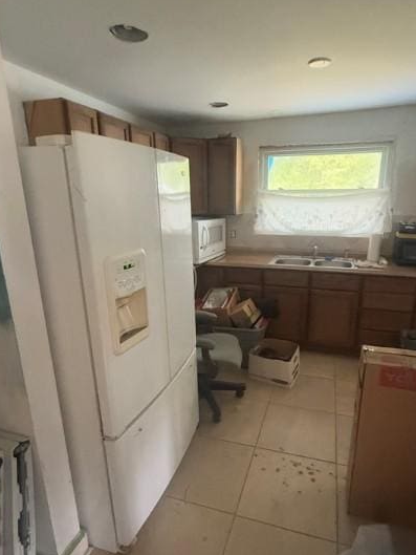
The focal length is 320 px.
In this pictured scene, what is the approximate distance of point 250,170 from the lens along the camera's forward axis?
11.7 ft

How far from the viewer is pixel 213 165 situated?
3393 mm

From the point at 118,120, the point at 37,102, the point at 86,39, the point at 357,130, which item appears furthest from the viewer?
the point at 357,130

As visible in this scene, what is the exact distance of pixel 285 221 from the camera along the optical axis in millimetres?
3535

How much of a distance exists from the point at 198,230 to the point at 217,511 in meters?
2.10

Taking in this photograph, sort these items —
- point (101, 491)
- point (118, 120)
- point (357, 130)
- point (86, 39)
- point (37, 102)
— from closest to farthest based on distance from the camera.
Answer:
point (101, 491), point (86, 39), point (37, 102), point (118, 120), point (357, 130)

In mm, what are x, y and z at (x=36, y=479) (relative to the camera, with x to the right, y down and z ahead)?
(-610, 725, 1164)

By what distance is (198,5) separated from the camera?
56.4 inches

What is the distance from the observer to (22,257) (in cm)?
105

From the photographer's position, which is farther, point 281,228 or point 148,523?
point 281,228

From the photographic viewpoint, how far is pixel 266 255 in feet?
11.7

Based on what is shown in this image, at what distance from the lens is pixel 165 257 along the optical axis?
1504mm

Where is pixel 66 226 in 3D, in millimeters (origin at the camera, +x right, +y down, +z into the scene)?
(-451, -162, 1078)

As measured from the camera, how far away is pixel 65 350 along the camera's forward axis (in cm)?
119

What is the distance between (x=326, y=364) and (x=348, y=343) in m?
0.29

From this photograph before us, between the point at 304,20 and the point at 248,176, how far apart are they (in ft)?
6.86

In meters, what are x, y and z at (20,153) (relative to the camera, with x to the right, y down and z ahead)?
(-0.58, -0.38, 1.07)

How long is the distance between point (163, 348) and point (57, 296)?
57 centimetres

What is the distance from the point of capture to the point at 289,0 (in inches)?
54.3

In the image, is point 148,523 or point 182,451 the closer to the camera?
point 148,523

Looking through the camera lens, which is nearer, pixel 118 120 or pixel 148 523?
pixel 148 523

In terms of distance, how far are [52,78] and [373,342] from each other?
3240mm

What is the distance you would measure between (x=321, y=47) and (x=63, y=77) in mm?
1686
